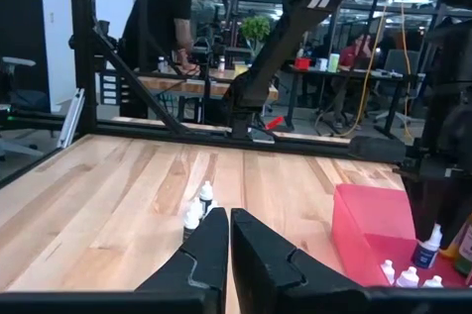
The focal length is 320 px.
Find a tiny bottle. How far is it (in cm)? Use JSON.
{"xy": [426, 250], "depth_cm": 32.2}
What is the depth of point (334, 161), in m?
0.72
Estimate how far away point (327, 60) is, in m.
3.37
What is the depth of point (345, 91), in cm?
359.7
